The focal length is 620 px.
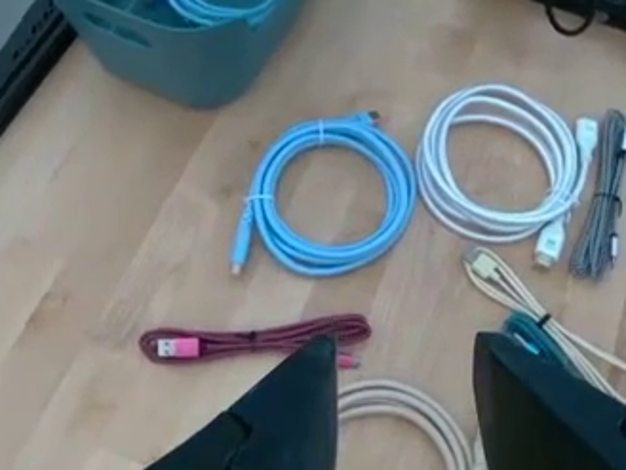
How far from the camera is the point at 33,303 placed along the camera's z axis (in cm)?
47.8

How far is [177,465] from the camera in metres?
0.063

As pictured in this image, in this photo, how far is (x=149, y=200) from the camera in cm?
51.5

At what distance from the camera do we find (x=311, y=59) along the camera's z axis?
57.8 cm

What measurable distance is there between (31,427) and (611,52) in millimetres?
599

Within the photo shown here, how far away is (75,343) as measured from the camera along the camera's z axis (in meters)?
0.465

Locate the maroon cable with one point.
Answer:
(255, 343)

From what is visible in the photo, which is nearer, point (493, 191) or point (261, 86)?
point (493, 191)

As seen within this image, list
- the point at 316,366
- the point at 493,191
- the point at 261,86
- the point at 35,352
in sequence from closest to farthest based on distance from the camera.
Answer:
the point at 316,366, the point at 35,352, the point at 493,191, the point at 261,86

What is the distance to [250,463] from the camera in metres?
0.062

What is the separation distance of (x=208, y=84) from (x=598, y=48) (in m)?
0.375

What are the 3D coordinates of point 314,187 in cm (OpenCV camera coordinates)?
(0.2, -4.0, 52.1)

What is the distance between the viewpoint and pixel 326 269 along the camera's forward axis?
1.580ft

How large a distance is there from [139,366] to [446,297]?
0.780ft

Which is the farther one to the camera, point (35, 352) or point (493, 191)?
point (493, 191)

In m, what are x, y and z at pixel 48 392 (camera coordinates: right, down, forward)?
(-0.190, 0.114, 0.450)

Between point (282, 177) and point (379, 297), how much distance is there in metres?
0.132

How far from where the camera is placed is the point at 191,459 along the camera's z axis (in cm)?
6.4

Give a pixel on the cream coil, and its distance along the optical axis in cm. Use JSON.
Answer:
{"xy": [398, 469], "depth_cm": 42.6}
